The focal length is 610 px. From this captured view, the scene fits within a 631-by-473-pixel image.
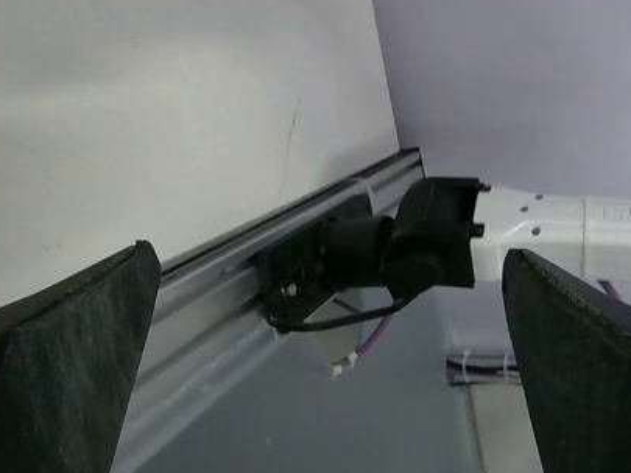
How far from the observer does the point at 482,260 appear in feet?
1.471

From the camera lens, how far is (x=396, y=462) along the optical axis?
0.676m

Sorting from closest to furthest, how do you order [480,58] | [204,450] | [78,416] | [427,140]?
[78,416], [204,450], [480,58], [427,140]

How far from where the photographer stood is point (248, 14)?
48.7 centimetres

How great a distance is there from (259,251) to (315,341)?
114 millimetres

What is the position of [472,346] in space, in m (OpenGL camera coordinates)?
(0.217, -0.150, -0.843)

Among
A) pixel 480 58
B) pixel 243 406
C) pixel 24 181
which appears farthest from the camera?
pixel 480 58

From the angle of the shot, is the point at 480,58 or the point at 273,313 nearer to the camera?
the point at 273,313

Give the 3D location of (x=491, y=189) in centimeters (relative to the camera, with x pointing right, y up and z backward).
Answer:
(13.8, 3.7, -46.9)

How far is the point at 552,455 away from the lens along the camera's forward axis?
11.7 centimetres

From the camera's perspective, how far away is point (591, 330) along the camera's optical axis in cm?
9.5

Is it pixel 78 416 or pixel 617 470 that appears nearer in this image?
pixel 617 470

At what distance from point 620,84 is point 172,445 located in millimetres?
579

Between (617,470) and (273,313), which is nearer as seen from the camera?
(617,470)

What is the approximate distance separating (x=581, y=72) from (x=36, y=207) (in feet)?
1.921

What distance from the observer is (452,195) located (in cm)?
47.2

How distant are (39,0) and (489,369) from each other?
0.701 meters

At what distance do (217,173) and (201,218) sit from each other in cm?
3.7

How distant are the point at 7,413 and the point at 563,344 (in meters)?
0.090

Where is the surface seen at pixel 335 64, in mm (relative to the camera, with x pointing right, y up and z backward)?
(21, 177, -615)

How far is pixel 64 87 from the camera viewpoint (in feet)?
1.103

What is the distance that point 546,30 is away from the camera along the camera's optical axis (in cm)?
66.3

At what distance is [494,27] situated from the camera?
0.689 metres
